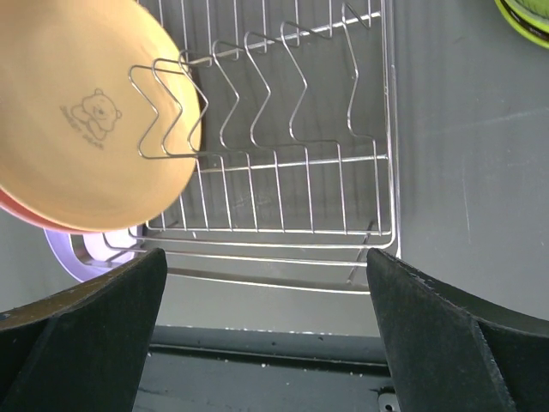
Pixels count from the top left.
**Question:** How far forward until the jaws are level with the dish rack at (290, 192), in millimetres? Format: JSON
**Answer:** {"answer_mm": 149}

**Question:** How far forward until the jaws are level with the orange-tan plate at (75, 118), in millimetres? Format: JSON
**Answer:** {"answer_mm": 146}

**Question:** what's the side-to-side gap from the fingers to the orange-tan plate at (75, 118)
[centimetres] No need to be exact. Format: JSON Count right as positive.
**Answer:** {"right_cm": -15}

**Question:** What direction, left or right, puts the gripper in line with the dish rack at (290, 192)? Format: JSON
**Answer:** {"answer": "right"}

